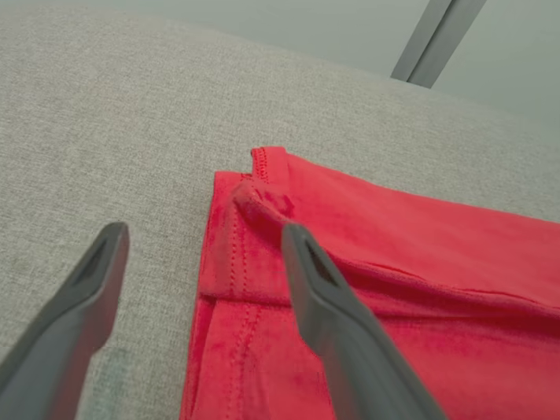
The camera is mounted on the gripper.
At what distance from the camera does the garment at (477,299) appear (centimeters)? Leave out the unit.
17.4

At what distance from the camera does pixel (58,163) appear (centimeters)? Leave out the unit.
18.0

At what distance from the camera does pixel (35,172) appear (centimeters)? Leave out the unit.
17.1

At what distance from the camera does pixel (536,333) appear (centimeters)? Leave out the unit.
18.7

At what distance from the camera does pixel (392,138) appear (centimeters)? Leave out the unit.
29.4

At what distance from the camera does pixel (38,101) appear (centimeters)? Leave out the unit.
21.0

